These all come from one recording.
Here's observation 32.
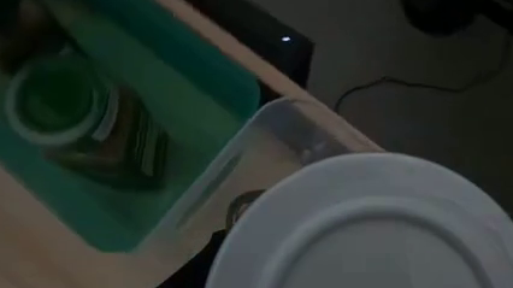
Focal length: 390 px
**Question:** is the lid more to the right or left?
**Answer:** left

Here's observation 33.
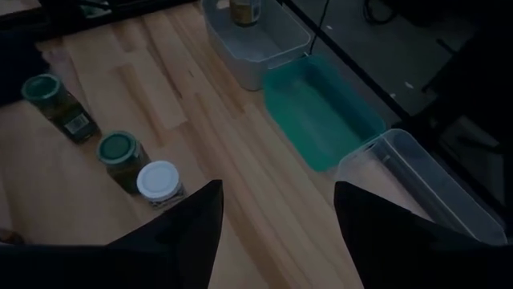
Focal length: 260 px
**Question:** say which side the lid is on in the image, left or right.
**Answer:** left

